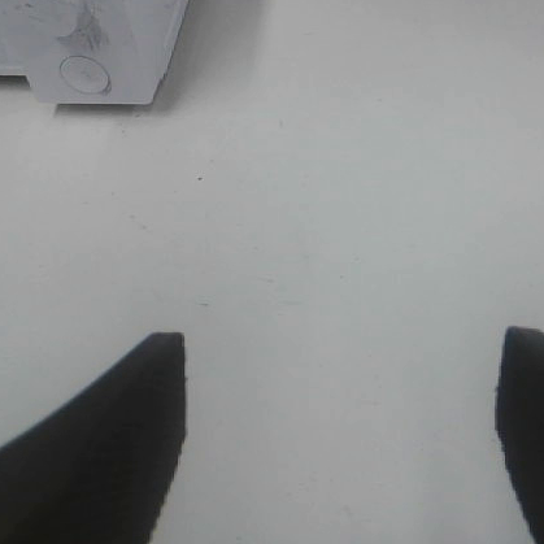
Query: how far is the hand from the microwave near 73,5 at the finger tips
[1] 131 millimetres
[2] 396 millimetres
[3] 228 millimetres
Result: [2] 396 millimetres
